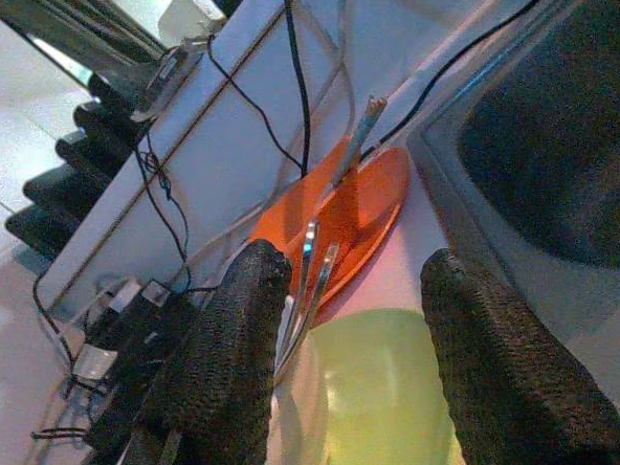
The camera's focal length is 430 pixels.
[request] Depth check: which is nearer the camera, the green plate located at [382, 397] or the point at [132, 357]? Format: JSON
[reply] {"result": "green plate located at [382, 397]"}
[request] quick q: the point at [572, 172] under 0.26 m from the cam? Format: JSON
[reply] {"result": false}
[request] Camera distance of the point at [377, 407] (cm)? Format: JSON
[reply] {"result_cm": 19.8}
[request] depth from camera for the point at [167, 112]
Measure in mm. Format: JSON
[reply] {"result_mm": 525}
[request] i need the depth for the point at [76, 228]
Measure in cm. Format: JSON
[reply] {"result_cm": 67.0}
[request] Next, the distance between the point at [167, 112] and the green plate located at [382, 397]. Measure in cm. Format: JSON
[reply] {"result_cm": 45.1}
